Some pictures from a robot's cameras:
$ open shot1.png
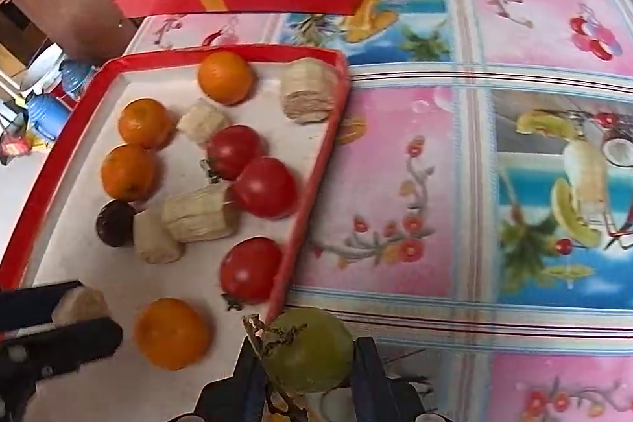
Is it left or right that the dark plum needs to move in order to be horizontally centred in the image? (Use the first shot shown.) right
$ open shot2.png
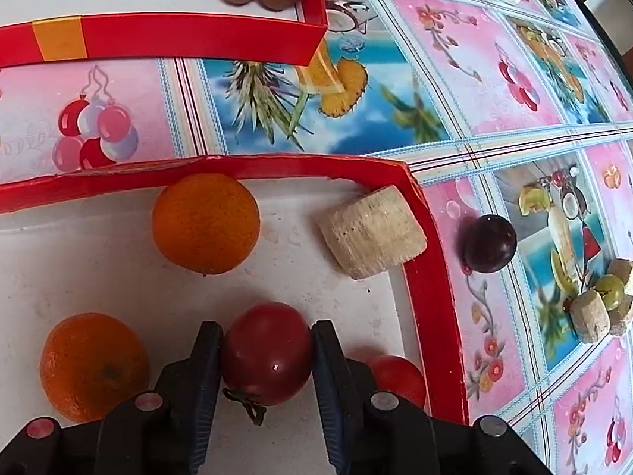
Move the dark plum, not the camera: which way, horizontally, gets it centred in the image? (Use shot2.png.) left
